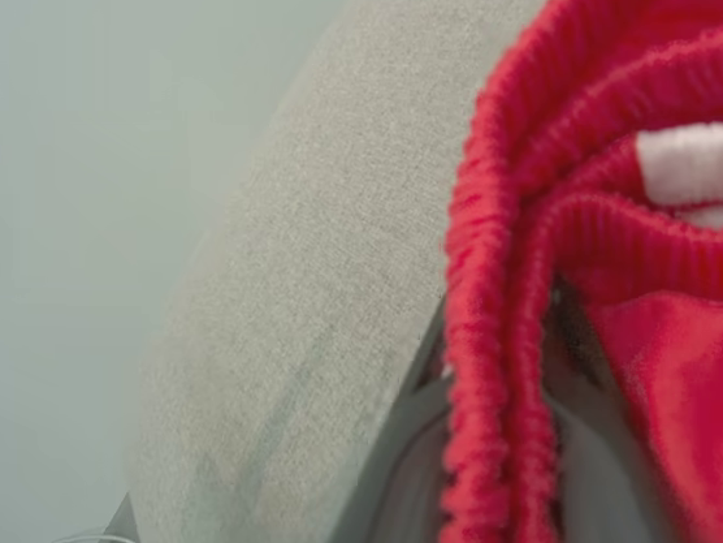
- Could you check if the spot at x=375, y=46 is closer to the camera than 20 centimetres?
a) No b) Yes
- a)
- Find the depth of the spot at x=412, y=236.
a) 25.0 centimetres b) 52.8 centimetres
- a)
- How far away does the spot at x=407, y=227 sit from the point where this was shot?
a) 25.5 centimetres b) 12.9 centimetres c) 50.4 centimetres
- a)
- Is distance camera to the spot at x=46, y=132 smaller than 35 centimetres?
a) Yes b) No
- b)
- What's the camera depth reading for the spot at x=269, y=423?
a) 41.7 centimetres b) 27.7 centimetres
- b)
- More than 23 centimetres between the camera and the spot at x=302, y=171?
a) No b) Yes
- b)
